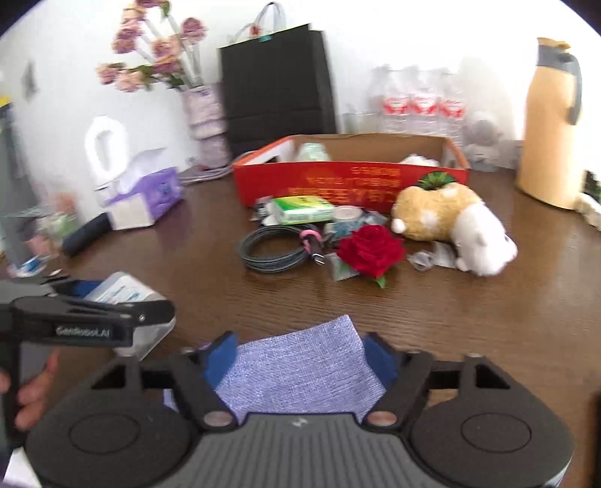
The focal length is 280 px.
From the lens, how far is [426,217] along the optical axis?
26.5cm

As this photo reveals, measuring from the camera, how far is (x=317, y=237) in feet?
0.940

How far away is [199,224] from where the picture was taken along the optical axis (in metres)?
0.416

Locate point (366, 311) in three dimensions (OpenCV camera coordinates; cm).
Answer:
(5.4, 3.4, 22.6)

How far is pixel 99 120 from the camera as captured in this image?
426mm

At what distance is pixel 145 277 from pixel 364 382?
28.5cm

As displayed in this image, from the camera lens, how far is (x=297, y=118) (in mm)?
548

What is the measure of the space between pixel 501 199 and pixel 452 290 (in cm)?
27.7

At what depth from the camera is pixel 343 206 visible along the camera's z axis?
14.48 inches

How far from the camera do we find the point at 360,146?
1.705 ft

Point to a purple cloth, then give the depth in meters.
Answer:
(301, 368), 0.185 meters

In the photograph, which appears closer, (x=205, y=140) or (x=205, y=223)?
(x=205, y=223)

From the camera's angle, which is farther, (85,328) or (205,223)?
(205,223)

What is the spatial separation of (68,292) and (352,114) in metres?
0.647

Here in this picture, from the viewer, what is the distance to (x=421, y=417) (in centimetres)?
5.4

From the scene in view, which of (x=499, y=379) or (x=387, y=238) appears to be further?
(x=387, y=238)

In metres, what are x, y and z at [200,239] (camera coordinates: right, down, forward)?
(-0.143, -0.044, 0.372)

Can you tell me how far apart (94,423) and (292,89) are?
0.633m
